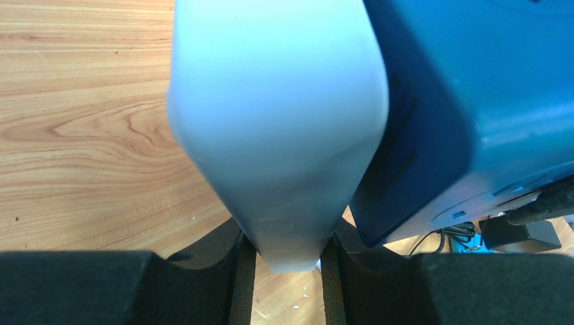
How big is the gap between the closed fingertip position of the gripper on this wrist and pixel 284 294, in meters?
0.085

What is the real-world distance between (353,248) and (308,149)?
1.87 inches

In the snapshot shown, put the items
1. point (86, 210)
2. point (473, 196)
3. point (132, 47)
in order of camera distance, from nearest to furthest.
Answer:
1. point (473, 196)
2. point (86, 210)
3. point (132, 47)

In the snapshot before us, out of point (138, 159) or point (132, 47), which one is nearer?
point (138, 159)

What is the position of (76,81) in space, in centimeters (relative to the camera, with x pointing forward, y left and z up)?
(18.6, 13.9, 5.4)

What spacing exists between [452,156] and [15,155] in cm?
20.5

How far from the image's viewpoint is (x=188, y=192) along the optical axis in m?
0.194

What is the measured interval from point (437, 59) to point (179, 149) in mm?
190

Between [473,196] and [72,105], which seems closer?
[473,196]

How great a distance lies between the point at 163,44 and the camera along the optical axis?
0.764 ft

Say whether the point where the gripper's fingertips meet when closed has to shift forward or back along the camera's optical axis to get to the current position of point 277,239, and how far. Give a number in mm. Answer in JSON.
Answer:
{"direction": "back", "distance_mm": 59}

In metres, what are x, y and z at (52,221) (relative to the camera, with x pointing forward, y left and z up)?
(0.151, 0.125, -0.029)

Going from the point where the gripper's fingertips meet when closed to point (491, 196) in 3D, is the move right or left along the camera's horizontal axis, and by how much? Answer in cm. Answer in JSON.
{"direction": "right", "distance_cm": 4.2}

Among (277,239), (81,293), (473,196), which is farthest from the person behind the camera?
(277,239)

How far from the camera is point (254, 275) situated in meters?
0.118

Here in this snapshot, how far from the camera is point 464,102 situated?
0.040 metres

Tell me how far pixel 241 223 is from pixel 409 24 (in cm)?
5.7

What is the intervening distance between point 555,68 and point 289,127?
3.9 centimetres

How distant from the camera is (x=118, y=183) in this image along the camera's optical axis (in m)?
0.175

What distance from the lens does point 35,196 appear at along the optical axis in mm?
152

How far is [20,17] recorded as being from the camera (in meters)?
0.185

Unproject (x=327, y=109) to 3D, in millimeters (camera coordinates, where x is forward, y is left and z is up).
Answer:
(43, -5, 8)

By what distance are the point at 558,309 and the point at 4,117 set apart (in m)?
0.230

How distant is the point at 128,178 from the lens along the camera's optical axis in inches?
7.04

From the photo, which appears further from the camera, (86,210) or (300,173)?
(86,210)

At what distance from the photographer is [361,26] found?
0.042 metres

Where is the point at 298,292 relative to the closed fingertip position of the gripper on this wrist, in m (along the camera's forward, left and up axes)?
(0.055, -0.005, -0.070)
